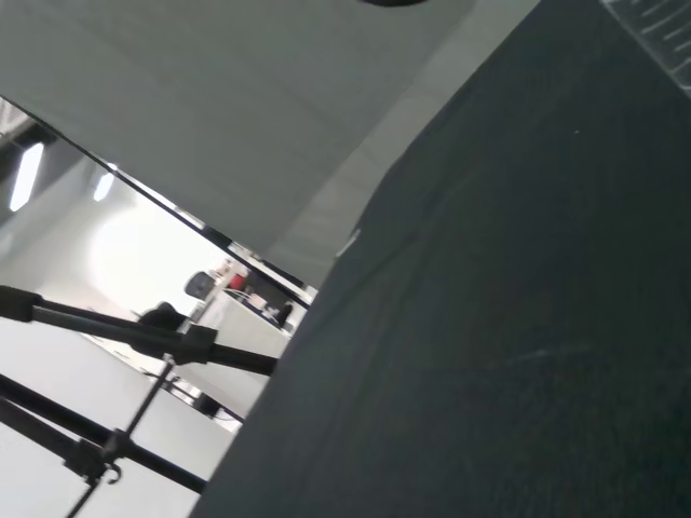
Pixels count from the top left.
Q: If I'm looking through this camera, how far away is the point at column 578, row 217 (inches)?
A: 9.9 inches.
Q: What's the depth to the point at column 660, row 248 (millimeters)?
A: 190 millimeters.
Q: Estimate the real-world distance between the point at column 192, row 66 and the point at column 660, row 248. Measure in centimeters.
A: 131.3 centimeters.
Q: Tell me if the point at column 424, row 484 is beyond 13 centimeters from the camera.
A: Yes.
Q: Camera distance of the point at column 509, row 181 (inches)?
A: 13.9 inches.
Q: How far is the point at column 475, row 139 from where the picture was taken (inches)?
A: 19.4 inches.
